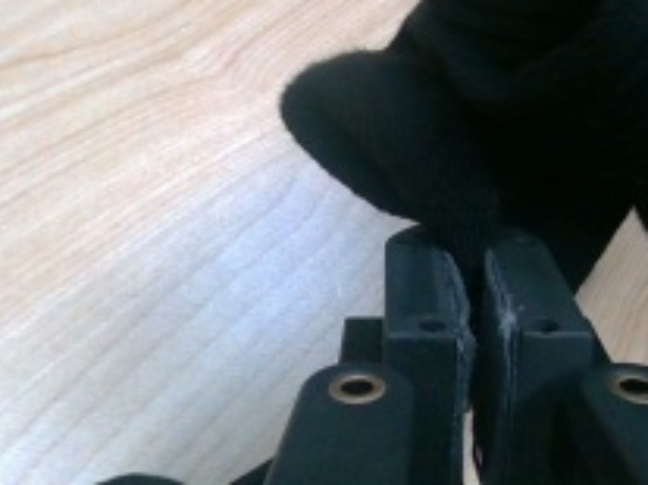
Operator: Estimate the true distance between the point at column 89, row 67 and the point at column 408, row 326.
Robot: 18.7 centimeters or so.
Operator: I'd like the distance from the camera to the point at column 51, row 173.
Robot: It's about 20.4 centimeters away.
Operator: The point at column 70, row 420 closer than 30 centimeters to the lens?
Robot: yes
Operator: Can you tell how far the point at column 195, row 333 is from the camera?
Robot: The depth is 17.9 centimeters.
